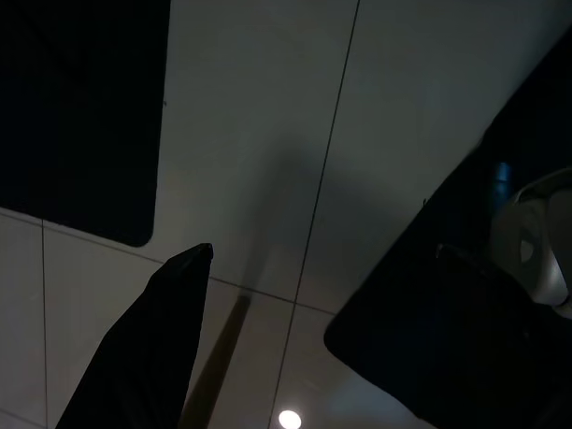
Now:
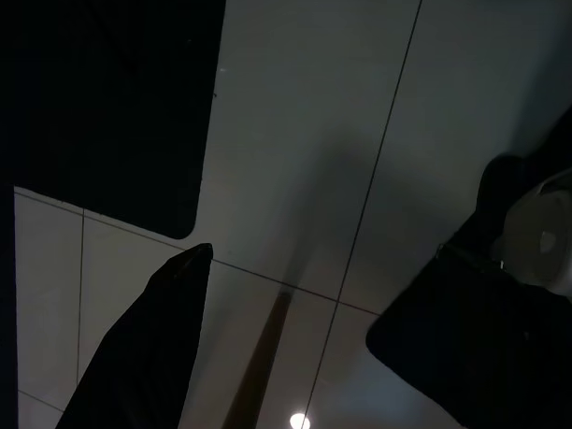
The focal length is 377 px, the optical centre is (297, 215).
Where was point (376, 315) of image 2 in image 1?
[332, 315]
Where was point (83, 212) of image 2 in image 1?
[42, 223]
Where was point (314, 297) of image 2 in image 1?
[273, 299]
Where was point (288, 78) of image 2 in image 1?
[235, 86]
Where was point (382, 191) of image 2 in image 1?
[331, 194]
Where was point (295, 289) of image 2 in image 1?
[254, 292]
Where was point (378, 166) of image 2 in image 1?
[326, 170]
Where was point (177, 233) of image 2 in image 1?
[136, 240]
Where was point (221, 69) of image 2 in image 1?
[169, 78]
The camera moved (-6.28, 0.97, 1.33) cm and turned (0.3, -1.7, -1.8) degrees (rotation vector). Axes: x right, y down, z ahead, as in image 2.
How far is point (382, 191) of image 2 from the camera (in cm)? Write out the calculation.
Same point in image 1: (331, 194)
Lens distortion: small
Without the rotation = (331, 194) rotated by (-0.3, 1.7, 1.8) degrees = (343, 197)
Parallax in x = 343 − 382 = -39 px
Pixels from centre = 343 − 297 = 46 px
Depth = (focal length × move right − pixels from centre × move ahead) ÷ parallax = (377 × (-6.28) − 46 × 1.33) ÷ (-39) = (-2367.56 − 61.18) ÷ (-39) = -2428.74 ÷ (-39) = 62.3 cm
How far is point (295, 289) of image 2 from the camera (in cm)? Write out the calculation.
Same point in image 1: (254, 292)
Lens distortion: small
Without the rotation = (254, 292) rotated by (-0.3, 1.7, 1.8) degrees = (263, 293)
Parallax in x = 263 − 295 = -32 px
Pixels from centre = 263 − 297 = -34 px
Depth = (focal length × move right − pixels from centre × move ahead) ÷ parallax = (377 × (-6.28) − (-34) × 1.33) ÷ (-32) = (-2367.56 − (-45.22)) ÷ (-32) = -2322.34 ÷ (-32) = 72.6 cm
